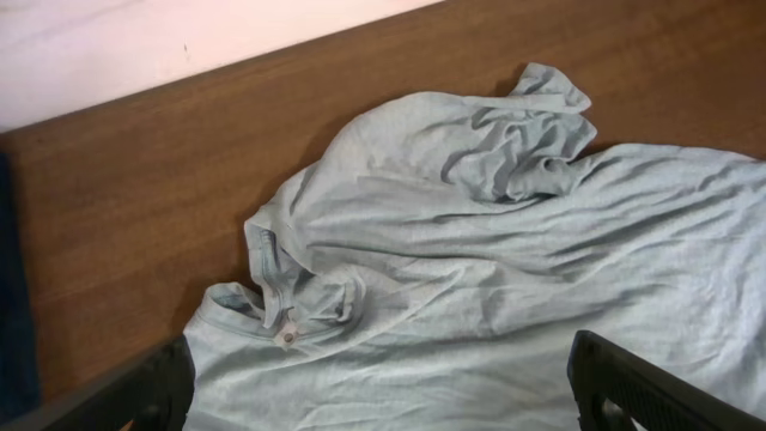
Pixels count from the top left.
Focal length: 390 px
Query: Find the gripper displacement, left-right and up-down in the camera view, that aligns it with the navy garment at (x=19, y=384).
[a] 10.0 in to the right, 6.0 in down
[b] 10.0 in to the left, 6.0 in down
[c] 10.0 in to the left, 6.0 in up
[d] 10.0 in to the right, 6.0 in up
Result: [b] 10.0 in to the left, 6.0 in down
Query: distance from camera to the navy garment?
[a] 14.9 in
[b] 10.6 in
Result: [b] 10.6 in
